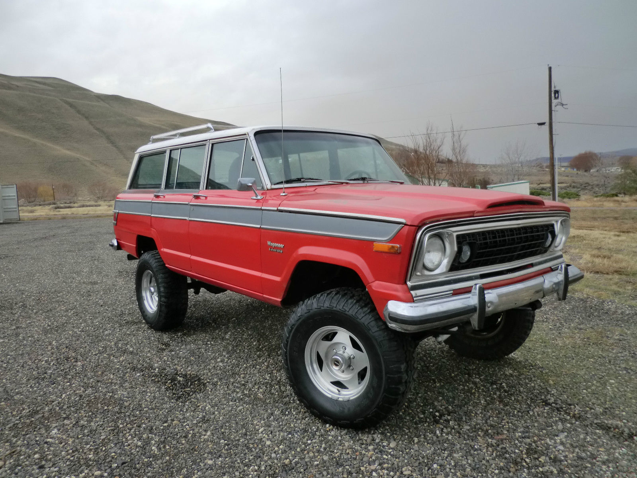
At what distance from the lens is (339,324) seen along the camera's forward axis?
8.71 ft

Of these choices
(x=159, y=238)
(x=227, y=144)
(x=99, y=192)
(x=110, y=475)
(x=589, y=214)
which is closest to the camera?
(x=110, y=475)

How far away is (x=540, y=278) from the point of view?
2797mm

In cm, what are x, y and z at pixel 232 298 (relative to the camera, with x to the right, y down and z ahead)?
(-120, 84, 605)

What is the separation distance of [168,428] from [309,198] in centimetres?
181

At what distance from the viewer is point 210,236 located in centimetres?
375

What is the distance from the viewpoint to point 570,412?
2.95 meters

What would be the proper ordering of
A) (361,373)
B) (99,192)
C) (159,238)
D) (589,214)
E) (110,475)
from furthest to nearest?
(99,192) > (589,214) > (159,238) > (361,373) > (110,475)

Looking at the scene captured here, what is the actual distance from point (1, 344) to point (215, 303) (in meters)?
2.34

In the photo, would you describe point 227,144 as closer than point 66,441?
No

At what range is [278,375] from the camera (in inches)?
142

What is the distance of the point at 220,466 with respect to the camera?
2.47m

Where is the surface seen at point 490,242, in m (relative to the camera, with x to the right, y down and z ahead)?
(1.03, 0.02, 2.59)

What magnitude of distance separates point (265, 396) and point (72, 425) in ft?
4.29

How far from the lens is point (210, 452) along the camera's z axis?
2.60m

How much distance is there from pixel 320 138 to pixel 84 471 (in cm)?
295

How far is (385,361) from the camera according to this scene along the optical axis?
246 centimetres

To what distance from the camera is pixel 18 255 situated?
34.9 ft

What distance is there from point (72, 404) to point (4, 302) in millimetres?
4095

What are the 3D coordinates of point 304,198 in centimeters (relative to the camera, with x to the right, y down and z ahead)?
(-10, -29, 306)

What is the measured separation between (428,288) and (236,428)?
5.18 feet

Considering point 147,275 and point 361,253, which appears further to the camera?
point 147,275

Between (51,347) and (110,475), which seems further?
(51,347)
